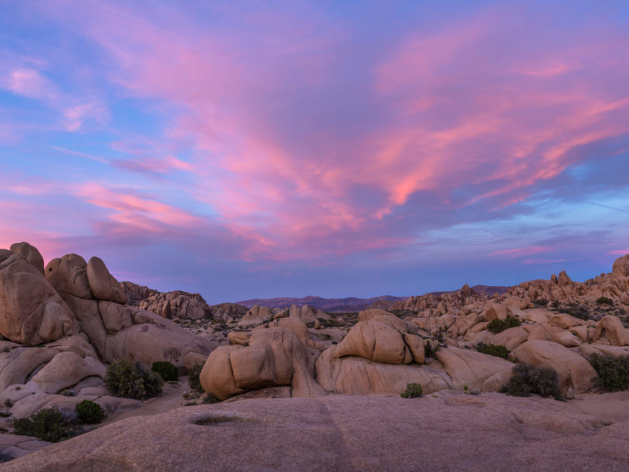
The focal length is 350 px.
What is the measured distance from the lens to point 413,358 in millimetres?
27000

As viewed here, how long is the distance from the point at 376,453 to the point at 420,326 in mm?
54875

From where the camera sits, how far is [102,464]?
8.04 meters

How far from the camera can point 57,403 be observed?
857 inches

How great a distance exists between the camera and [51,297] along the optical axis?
33.0m

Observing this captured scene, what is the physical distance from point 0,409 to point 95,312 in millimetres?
15557

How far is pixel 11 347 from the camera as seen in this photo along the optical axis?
28.9 meters

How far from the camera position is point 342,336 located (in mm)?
41344

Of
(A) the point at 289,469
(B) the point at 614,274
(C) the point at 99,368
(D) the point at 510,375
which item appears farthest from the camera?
(B) the point at 614,274

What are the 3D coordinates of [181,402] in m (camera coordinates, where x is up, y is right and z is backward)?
(-12.60, -10.07, -26.64)

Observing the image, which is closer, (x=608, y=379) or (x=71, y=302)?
(x=608, y=379)

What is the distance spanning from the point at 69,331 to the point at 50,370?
300 inches

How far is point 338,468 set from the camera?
8.40 metres

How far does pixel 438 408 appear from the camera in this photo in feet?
46.2

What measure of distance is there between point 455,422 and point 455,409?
1896 mm

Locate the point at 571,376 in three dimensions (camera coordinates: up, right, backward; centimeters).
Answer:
(-1008, 1851, -2541)

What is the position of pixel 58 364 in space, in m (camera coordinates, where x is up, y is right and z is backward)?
(-9.43, -18.82, -25.89)

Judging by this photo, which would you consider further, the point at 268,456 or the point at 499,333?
the point at 499,333

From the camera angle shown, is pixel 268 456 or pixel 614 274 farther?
pixel 614 274

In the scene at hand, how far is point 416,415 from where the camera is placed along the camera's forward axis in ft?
42.2

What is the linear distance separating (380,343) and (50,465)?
2164 cm

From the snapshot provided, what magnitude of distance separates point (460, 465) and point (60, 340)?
34662 mm

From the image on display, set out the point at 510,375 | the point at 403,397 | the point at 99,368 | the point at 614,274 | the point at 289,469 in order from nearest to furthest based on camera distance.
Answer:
1. the point at 289,469
2. the point at 403,397
3. the point at 510,375
4. the point at 99,368
5. the point at 614,274
